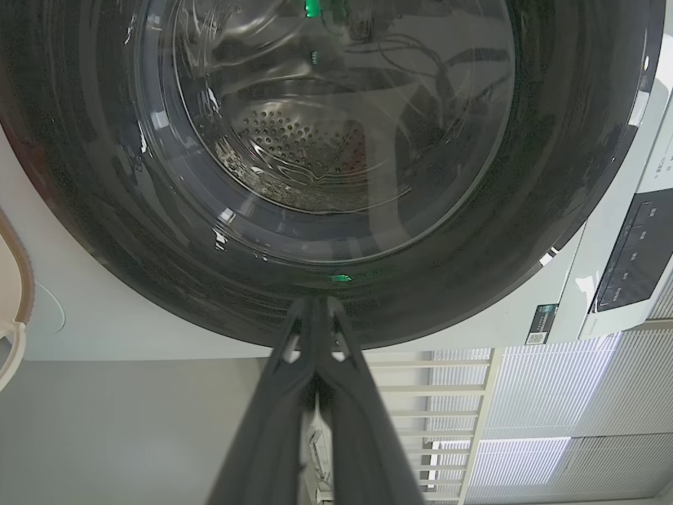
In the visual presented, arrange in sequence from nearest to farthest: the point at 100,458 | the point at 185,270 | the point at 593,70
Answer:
1. the point at 593,70
2. the point at 185,270
3. the point at 100,458

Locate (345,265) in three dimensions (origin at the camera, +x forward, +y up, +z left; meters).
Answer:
(0.414, -0.015, -0.011)

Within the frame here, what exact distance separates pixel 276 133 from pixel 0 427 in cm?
56.3

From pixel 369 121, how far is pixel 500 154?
122 mm

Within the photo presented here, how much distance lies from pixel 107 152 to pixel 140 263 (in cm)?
11.1

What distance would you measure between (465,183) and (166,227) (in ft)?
0.95

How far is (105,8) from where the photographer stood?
0.29 metres

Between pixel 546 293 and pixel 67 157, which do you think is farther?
pixel 546 293

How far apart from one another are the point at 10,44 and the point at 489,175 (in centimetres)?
39.6

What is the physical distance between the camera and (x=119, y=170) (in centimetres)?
34.8

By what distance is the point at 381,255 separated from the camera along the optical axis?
0.41 metres

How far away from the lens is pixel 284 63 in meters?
0.36

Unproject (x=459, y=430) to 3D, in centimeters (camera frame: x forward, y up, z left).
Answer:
(222.6, -102.8, -71.5)

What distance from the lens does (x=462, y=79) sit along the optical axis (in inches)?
13.67

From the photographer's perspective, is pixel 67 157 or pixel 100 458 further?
pixel 100 458

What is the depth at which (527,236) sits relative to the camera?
368mm

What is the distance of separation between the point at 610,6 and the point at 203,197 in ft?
1.21

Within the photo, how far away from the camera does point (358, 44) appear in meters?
0.35

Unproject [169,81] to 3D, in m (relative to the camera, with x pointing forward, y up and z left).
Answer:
(0.359, 0.155, 0.151)

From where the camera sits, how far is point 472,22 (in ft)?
1.05

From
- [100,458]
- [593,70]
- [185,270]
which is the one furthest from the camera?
[100,458]

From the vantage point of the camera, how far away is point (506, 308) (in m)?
0.47
